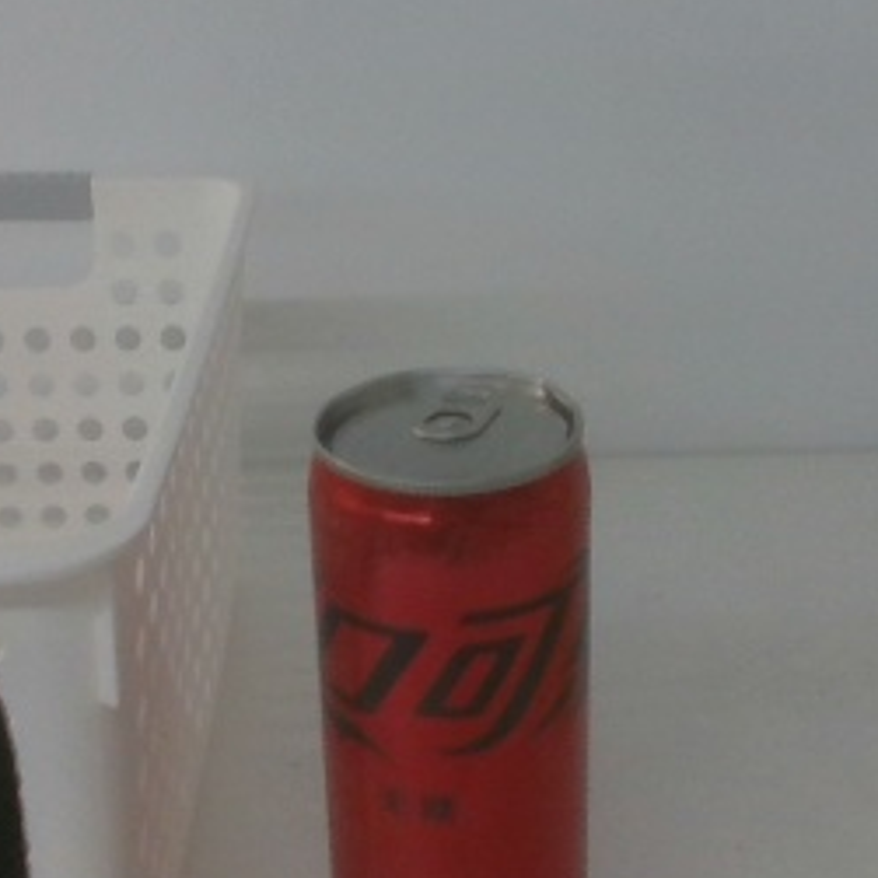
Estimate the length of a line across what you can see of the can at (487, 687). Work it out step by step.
Real span: about 5.2 cm
Opposite edges: (323, 687), (585, 687)
Span in pixels = 585 - 323 = 262 px
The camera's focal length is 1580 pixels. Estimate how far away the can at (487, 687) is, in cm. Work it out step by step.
Distance = focal length * real span / span in pixels = 1580 * 5.2 / 262 = 31.4 cm
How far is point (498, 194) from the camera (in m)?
0.605
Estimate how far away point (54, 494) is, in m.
0.543
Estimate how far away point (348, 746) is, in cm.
31.0
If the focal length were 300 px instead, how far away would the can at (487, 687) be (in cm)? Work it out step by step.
Distance = focal length * real span / span in pixels = 300 * 5.2 / 262 = 6.0 cm
